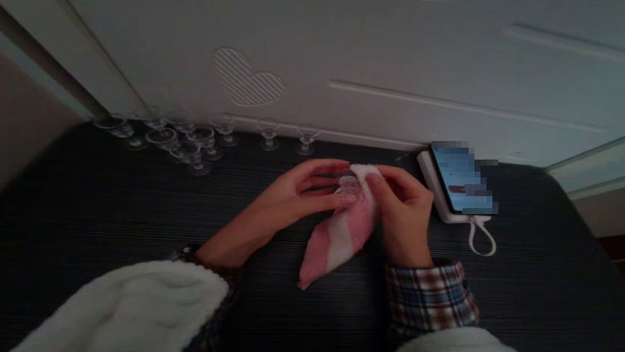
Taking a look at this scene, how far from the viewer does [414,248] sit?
0.23 m

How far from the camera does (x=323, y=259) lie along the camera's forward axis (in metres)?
0.26

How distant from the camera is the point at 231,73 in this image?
26.7 cm

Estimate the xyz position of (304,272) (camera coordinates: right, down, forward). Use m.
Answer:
(-0.007, 0.131, 0.254)

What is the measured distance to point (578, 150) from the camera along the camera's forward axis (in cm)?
34.5

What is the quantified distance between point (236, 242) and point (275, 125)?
0.20 m

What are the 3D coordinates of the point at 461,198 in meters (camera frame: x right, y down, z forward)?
(0.204, 0.041, 0.307)

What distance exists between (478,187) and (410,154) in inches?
4.90

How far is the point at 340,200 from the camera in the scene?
0.21 m

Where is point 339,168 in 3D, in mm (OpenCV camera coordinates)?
(31, -12, 266)

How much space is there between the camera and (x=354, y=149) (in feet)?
1.32

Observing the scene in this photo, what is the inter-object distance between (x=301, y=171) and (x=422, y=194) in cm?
12.7

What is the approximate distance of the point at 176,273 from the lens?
177 mm

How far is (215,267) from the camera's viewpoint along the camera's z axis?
20.0cm

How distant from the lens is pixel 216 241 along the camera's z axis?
20.3 cm
